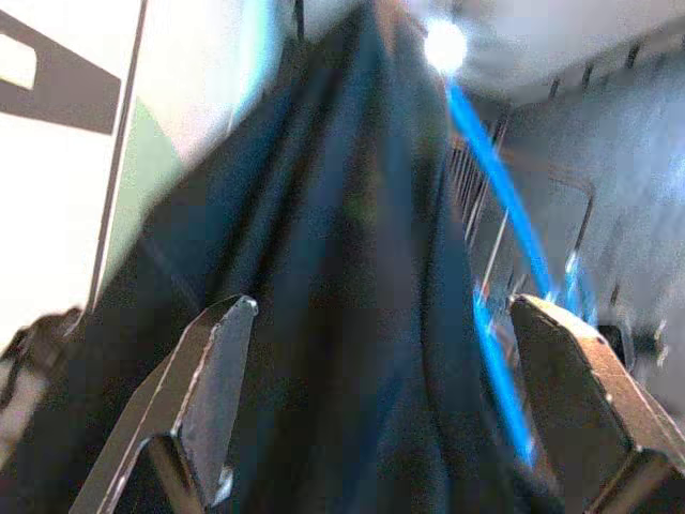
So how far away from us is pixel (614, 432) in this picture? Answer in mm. 68
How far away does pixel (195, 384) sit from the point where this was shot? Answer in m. 0.07
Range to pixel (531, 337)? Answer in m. 0.10
